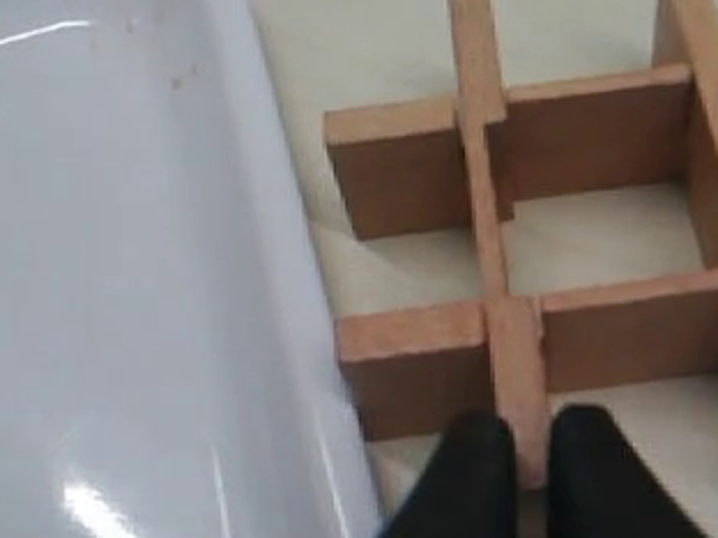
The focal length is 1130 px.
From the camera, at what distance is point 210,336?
6.57 inches

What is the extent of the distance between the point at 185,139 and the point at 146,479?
0.183 ft

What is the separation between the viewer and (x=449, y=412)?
0.147 m

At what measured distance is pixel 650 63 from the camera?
0.180m

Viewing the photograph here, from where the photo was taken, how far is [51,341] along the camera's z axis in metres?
0.171

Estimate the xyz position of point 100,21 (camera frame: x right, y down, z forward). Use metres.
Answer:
(-0.044, -0.043, 0.200)

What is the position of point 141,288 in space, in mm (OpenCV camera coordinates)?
(-32, 3, 173)

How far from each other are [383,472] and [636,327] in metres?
0.040

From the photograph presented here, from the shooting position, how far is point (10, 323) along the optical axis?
0.173 meters

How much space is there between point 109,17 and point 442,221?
7.3cm

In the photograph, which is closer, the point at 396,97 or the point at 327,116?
the point at 327,116

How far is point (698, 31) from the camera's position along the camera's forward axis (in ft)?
0.491

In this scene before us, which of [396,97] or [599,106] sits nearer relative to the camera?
[599,106]

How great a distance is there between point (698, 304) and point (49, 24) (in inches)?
4.92

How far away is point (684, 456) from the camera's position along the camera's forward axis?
147mm

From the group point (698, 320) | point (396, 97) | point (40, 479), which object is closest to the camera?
point (698, 320)

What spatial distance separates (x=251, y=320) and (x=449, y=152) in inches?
1.47

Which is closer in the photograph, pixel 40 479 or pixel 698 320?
pixel 698 320

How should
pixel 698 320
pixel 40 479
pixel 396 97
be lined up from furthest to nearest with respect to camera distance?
pixel 396 97 → pixel 40 479 → pixel 698 320

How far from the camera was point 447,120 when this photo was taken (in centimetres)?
14.8

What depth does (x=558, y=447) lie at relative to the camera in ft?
0.345

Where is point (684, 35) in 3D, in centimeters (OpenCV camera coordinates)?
(4.4, -3.2, 15.0)

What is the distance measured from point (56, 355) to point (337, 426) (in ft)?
0.151
